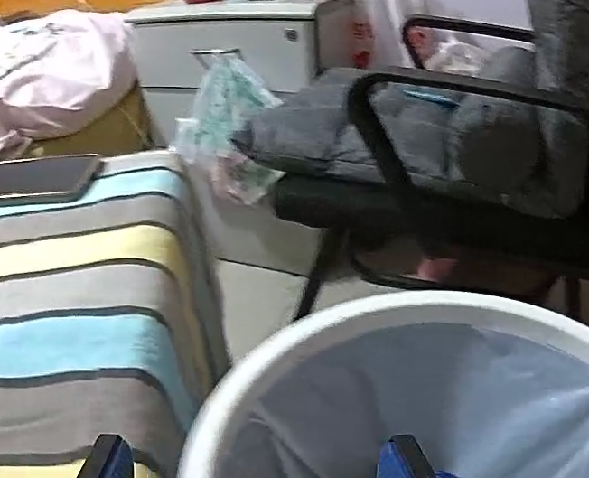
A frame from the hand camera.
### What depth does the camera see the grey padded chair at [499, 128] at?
Around 56.2 cm

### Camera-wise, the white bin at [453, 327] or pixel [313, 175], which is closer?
The white bin at [453, 327]

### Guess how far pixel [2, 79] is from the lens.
Around 103.5 cm

